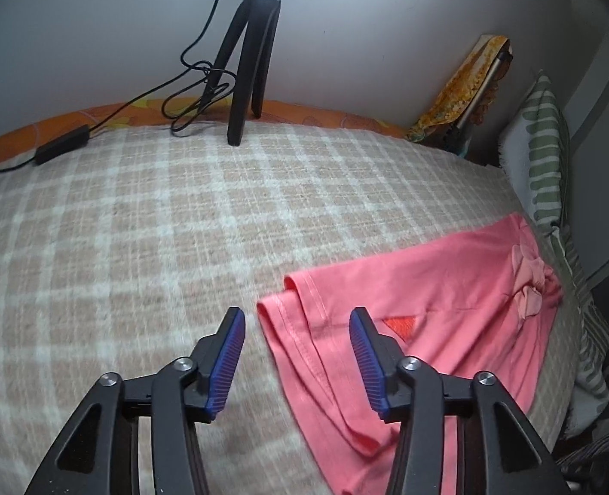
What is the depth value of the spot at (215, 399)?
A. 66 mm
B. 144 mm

A

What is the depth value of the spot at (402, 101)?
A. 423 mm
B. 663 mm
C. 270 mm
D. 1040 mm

A

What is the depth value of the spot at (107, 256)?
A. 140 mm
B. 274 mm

A

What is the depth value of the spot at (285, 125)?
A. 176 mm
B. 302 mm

B

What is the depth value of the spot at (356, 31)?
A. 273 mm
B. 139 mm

A

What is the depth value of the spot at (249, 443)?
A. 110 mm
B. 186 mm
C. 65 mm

A

